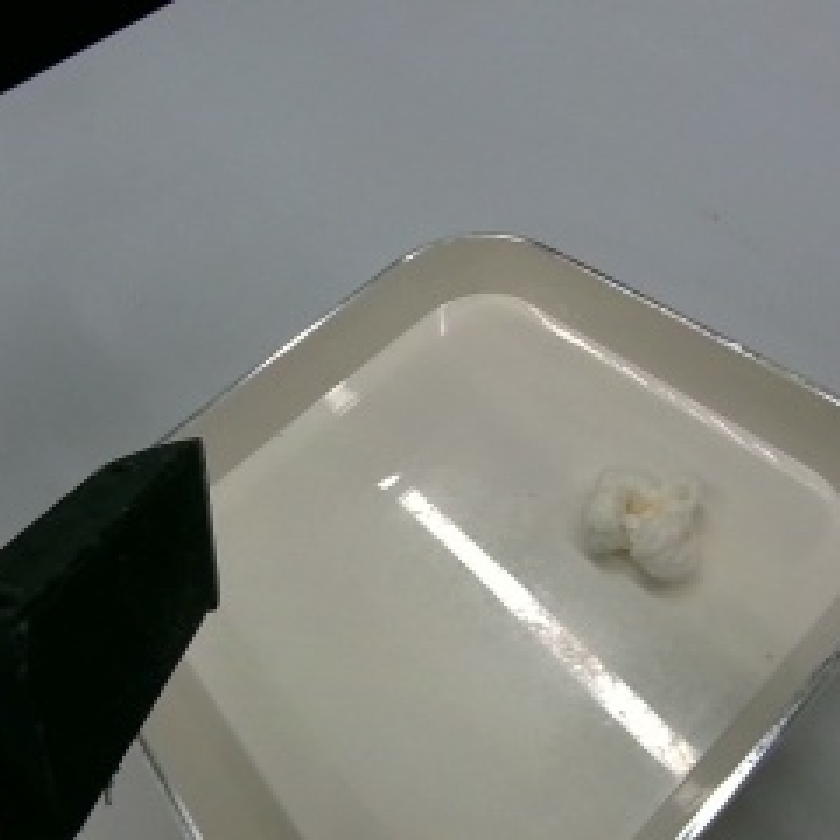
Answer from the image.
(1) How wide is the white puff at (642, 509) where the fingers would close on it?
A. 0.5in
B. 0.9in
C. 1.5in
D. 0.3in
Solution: B
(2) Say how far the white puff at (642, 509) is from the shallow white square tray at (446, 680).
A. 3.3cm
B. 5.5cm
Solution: B
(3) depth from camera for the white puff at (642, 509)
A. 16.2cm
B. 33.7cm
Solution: A
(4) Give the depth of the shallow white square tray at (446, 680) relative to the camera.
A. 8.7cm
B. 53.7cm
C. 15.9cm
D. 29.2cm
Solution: C
